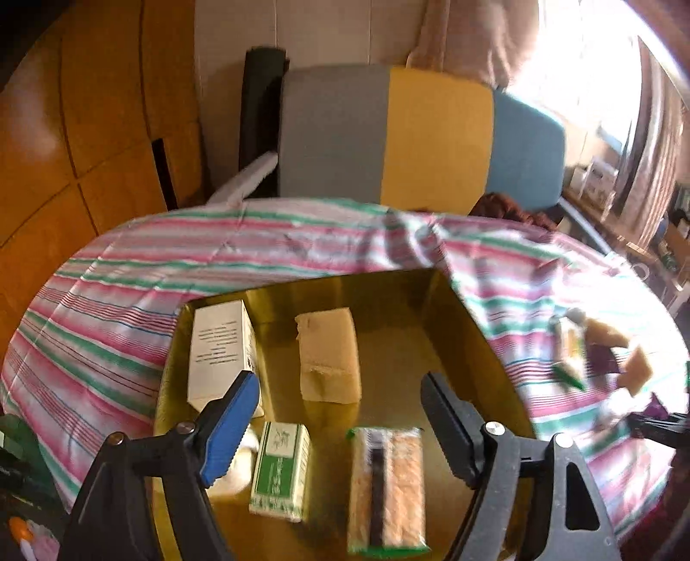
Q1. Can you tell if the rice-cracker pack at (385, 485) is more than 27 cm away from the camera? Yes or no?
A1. No

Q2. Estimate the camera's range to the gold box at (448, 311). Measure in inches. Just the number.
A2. 10.0

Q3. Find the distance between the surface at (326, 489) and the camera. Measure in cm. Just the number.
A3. 16.6

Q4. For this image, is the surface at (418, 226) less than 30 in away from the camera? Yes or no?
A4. Yes

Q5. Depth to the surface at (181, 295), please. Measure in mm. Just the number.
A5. 311

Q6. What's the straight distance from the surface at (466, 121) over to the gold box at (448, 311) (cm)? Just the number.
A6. 81.1

